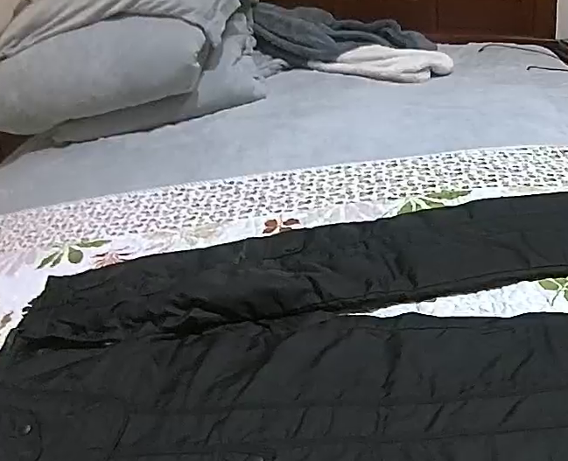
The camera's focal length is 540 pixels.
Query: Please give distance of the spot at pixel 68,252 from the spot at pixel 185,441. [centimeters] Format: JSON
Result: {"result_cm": 55.6}
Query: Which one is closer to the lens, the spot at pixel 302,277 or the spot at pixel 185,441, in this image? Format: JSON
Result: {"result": "spot at pixel 185,441"}
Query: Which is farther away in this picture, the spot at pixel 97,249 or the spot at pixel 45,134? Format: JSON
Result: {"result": "spot at pixel 45,134"}
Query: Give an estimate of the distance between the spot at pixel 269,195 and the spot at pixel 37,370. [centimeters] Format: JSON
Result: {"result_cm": 49.4}
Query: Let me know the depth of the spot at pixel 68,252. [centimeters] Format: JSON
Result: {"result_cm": 90.4}
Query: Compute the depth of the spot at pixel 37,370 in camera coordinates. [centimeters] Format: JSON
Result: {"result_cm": 59.6}
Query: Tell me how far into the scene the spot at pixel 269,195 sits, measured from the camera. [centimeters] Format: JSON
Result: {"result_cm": 94.1}
